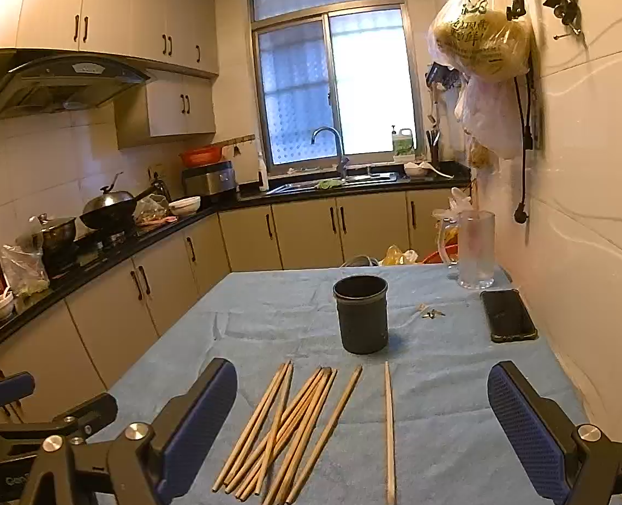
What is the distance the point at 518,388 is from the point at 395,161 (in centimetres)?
221.2

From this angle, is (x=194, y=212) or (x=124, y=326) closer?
(x=124, y=326)

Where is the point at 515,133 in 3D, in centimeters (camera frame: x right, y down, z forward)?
(51.3, -31.7, 70.7)

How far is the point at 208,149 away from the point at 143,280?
119.6 centimetres

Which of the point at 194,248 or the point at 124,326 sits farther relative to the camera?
the point at 194,248

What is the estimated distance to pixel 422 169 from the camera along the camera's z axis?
1650mm

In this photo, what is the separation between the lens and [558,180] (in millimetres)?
551

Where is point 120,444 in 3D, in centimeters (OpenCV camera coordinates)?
(-5.3, 4.9, 6.9)

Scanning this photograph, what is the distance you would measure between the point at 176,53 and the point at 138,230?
1.108 metres

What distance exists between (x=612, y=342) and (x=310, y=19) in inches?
100.25

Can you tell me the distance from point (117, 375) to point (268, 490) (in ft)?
3.706

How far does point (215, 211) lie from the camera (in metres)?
1.917

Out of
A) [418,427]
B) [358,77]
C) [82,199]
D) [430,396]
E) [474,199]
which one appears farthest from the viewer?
[358,77]

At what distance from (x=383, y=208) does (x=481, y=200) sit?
517 millimetres

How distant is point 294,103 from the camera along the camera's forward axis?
7.593 ft

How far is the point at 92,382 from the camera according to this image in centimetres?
97.9

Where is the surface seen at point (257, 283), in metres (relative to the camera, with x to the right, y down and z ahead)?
(-0.135, 0.076, 0.830)

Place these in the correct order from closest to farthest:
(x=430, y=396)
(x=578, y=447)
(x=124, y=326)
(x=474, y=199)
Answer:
(x=578, y=447) → (x=430, y=396) → (x=124, y=326) → (x=474, y=199)

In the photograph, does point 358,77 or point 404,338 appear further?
point 358,77

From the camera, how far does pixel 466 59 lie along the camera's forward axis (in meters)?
0.620

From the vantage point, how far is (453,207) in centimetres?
136.3

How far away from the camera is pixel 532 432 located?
0.070 m

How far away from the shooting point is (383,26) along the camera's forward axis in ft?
6.357
